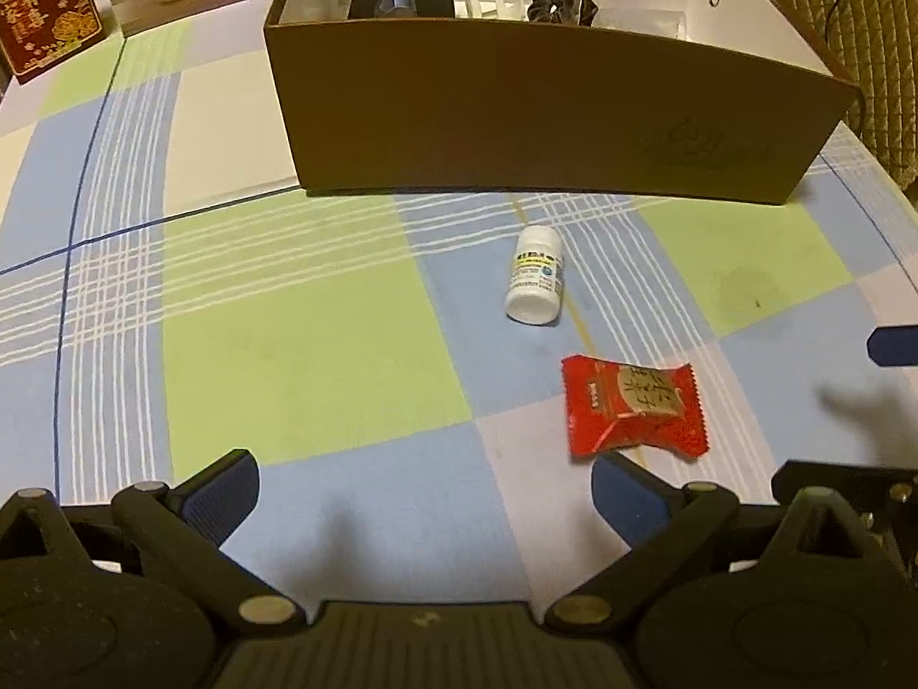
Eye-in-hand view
If you set the box at 731,108 next to the small white pill bottle at 535,281 on a table, which would be smaller?
Answer: The small white pill bottle
Toward the small white pill bottle at 535,281: must the box at 731,108 shift left or right in the frame?
Answer: Left
With respect to the picture, does the small white pill bottle at 535,281 head down or up to reach the box at 731,108?
Answer: Up
